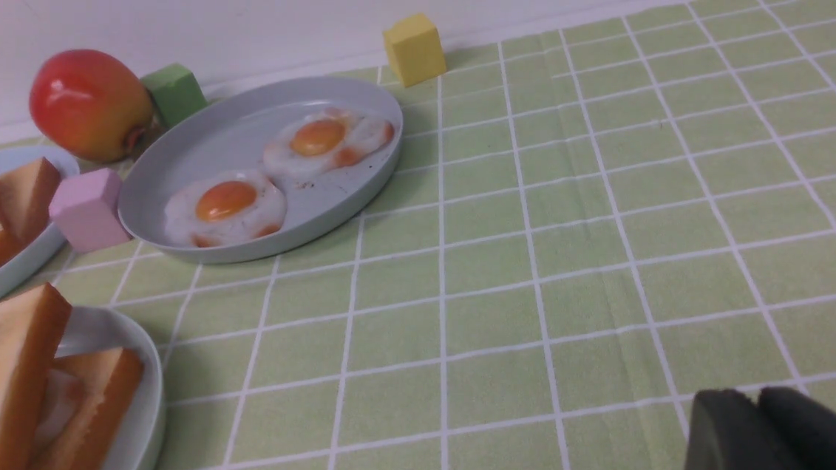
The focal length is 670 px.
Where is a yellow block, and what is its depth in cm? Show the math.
Location: (414, 41)
Endpoints: (388, 58), (439, 41)
Apparent span = √((439 − 388)² + (58 − 41)²) = 54 px
True span ≈ 3.9 cm
Distance = focal length × true span ÷ apparent span = 670 × 3.9 ÷ 54 = 48.4 cm
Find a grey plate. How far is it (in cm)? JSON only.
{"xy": [213, 140], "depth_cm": 48.7}
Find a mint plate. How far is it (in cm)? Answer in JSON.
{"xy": [135, 444], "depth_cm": 30.1}
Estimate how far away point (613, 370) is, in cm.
28.4
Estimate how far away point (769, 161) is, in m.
0.36
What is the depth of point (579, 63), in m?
0.48
